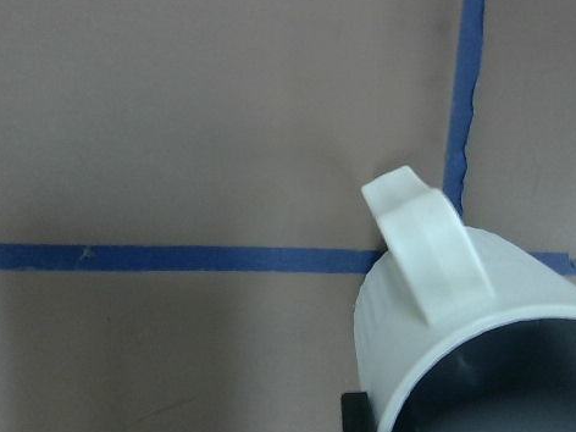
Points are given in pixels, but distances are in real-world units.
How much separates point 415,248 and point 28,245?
14.5 cm

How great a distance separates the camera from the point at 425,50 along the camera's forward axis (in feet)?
0.690

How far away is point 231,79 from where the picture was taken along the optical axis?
0.679 ft

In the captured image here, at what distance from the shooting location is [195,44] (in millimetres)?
204

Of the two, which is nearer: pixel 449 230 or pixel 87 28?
pixel 449 230

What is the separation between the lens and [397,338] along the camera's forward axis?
0.151 metres

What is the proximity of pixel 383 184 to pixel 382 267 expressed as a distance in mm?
31

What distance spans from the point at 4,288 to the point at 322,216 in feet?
0.394

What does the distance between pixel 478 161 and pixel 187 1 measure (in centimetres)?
12.4

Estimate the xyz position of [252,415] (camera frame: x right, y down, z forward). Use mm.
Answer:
(-15, 82, 232)

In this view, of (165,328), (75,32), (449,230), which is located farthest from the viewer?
(165,328)

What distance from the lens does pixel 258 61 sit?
0.206m

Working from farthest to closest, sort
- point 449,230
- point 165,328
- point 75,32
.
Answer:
1. point 165,328
2. point 75,32
3. point 449,230

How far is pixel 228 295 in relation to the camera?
222mm

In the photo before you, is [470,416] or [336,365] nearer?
[470,416]

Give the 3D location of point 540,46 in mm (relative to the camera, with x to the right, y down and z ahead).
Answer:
(98, -66, 213)

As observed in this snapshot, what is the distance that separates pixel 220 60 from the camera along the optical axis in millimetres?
205

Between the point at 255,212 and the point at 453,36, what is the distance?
10.0cm

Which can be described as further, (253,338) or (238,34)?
(253,338)

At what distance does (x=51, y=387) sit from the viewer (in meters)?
0.223

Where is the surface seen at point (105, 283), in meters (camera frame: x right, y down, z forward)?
(-0.068, 0.025, 0.217)

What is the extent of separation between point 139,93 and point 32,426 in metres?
0.135

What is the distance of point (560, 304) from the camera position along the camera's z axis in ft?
0.443
